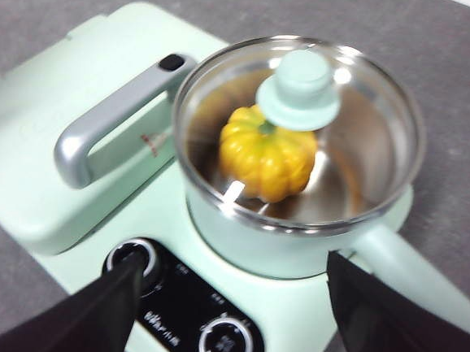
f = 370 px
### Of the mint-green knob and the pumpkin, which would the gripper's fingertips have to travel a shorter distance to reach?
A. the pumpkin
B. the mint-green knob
B

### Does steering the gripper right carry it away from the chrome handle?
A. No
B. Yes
B

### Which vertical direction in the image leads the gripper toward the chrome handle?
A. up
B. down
A

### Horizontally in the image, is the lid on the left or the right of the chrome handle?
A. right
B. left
A

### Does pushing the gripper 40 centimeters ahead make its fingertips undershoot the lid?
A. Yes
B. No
B

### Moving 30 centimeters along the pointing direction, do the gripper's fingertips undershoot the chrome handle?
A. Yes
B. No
B

